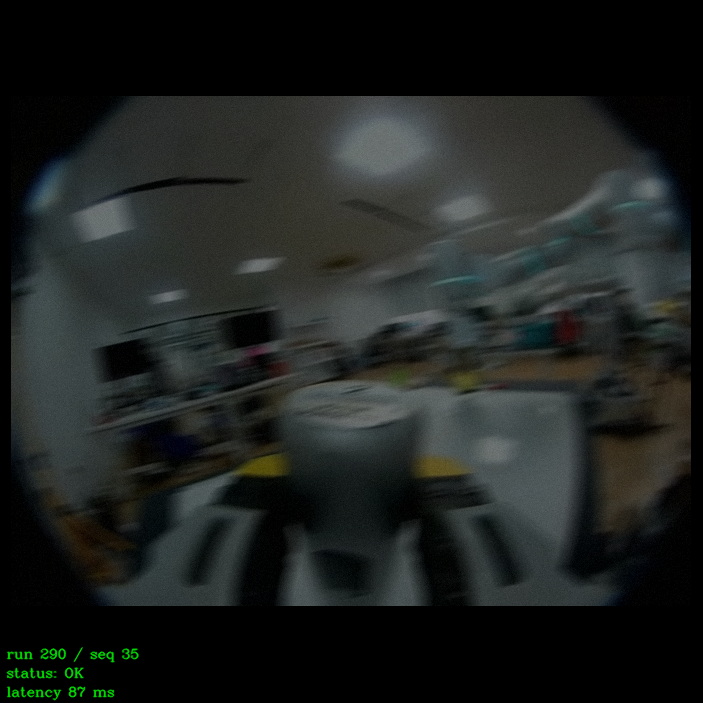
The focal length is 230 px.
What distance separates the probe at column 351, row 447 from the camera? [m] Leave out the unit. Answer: 0.060
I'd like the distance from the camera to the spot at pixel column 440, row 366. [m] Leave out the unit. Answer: 4.587
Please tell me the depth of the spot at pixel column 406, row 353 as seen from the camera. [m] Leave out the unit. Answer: 5.714
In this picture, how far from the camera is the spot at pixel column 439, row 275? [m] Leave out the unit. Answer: 0.525
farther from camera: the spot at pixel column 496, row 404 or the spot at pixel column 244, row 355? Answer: spot at pixel column 244, row 355
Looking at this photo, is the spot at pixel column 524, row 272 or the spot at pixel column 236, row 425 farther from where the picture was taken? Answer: spot at pixel column 236, row 425
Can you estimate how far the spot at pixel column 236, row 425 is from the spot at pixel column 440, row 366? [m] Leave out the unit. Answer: 4.039
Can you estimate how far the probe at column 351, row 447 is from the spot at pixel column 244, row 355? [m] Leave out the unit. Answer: 2.588
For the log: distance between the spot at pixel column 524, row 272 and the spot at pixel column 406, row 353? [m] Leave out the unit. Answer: 5.275
